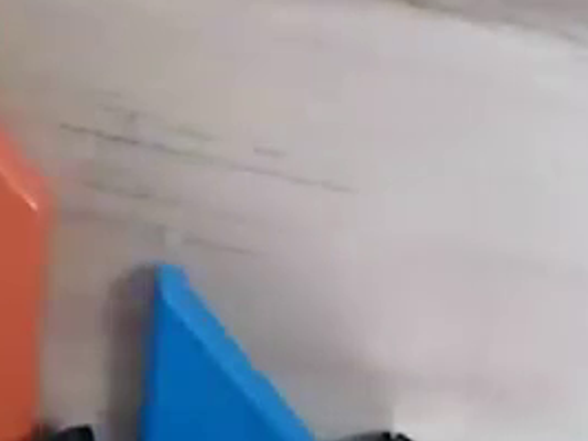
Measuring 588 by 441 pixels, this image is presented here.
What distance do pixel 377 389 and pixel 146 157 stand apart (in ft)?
0.133

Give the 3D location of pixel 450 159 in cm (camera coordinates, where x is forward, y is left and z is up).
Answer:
(11.7, -1.8, 0.7)

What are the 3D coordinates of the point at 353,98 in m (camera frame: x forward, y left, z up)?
(0.115, -0.007, 0.014)

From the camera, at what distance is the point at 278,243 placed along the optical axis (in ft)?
0.392

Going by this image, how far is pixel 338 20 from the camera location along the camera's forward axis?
0.113 meters

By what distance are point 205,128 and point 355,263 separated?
24 mm

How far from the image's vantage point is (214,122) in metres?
0.116

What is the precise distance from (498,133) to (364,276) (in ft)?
0.072

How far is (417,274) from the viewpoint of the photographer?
0.121 meters

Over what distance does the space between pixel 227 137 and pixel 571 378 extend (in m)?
0.051

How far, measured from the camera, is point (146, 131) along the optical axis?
11.6 centimetres

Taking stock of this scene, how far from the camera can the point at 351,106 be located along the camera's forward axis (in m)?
0.115

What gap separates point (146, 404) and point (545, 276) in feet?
0.162

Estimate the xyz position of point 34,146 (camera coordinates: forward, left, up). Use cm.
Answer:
(11.5, 3.1, 0.9)

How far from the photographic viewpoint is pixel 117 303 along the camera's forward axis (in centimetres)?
12.1

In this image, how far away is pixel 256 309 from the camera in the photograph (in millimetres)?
122

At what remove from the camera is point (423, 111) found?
0.380ft

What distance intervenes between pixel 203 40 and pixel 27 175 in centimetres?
2.5
